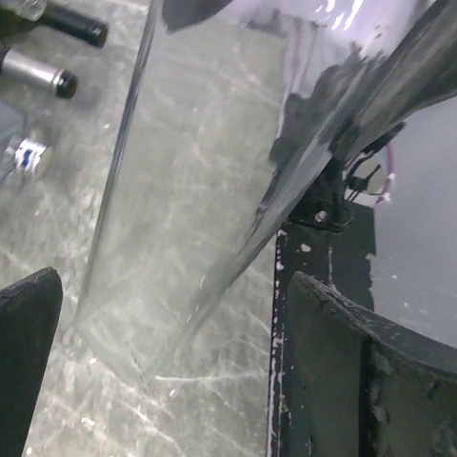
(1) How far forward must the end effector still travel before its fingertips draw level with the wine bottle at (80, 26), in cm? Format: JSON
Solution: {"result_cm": 38.2}
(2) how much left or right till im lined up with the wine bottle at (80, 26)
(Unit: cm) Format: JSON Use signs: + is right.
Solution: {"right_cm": -12.0}
